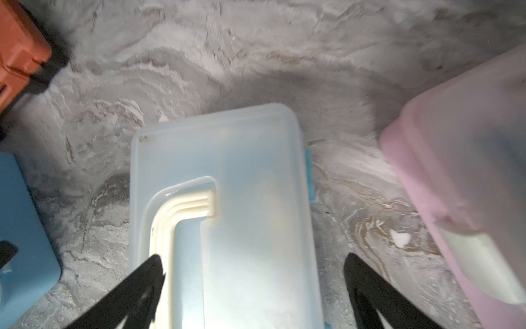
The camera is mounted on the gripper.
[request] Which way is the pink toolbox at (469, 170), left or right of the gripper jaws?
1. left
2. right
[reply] 2
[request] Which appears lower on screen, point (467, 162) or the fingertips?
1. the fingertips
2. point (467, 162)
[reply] 1
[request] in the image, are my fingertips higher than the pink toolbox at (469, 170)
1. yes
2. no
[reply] 2
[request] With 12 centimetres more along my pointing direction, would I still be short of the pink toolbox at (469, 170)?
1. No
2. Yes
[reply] 1
